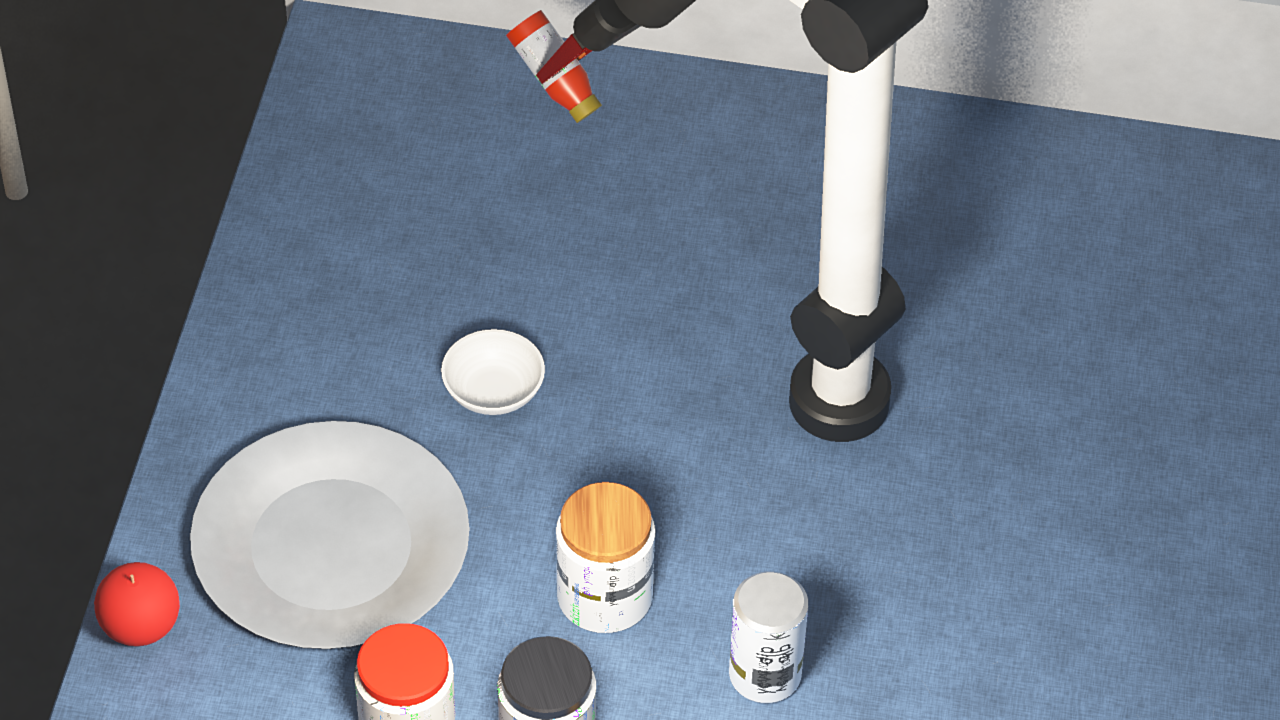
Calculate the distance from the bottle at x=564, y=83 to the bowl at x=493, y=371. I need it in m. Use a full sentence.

The distance separating the bottle at x=564, y=83 and the bowl at x=493, y=371 is roughly 0.29 m.

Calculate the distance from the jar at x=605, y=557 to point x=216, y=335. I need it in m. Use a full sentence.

The distance separating the jar at x=605, y=557 and point x=216, y=335 is roughly 0.53 m.

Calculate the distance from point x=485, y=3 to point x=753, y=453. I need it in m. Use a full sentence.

The distance separating point x=485, y=3 and point x=753, y=453 is roughly 0.62 m.

